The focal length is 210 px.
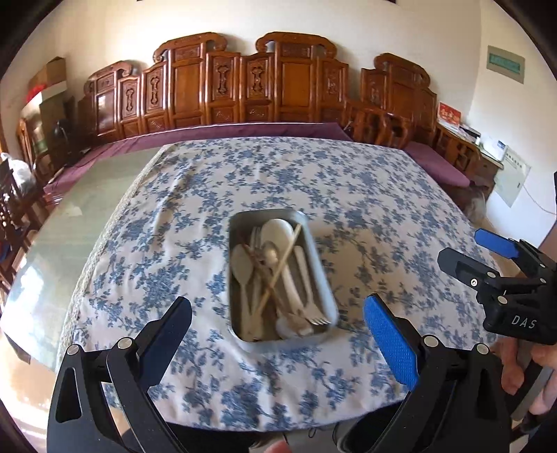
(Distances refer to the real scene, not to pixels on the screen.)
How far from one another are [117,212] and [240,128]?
908 millimetres

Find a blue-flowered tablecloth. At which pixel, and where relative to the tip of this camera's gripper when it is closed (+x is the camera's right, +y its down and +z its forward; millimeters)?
(365, 195), offset (215, -138, 363)

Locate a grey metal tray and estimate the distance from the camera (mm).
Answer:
(318,270), 289 mm

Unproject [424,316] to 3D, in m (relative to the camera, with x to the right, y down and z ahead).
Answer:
(0.238, 0.130, 0.272)

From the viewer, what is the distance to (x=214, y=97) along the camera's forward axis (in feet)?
3.66

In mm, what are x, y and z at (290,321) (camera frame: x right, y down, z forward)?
(15, 107, 256)

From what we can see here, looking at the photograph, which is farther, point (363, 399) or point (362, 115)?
point (362, 115)

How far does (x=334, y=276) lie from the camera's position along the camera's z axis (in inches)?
12.89

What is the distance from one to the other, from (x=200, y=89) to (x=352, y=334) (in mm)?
1481

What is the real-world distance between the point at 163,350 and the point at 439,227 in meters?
0.58

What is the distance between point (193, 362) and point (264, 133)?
110.2cm

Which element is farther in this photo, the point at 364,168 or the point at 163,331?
the point at 364,168

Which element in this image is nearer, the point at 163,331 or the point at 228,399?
the point at 163,331

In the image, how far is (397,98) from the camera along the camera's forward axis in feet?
3.72

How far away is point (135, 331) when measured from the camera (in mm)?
237

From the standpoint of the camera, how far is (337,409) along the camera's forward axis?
18.8cm

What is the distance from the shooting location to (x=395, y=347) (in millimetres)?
75

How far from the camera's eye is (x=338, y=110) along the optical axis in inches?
47.51

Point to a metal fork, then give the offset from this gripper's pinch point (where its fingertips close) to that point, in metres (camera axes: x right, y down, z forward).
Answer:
(315, 319), offset (0.050, 0.075, 0.137)

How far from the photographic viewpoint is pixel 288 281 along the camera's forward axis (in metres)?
0.29
